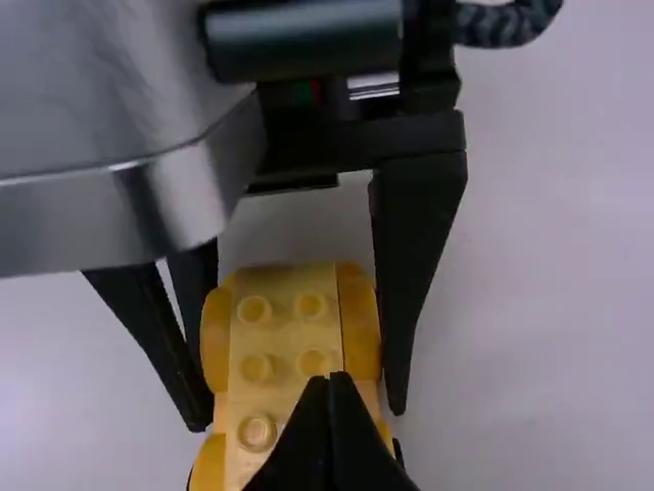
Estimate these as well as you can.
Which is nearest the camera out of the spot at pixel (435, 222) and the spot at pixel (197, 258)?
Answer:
the spot at pixel (435, 222)
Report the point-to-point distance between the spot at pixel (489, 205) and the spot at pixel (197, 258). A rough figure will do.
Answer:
12 centimetres
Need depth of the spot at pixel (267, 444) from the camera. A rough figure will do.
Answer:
9 centimetres
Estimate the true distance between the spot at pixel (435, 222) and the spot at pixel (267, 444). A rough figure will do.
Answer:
6 centimetres
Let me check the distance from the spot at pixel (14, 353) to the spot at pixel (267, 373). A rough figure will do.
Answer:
13 centimetres
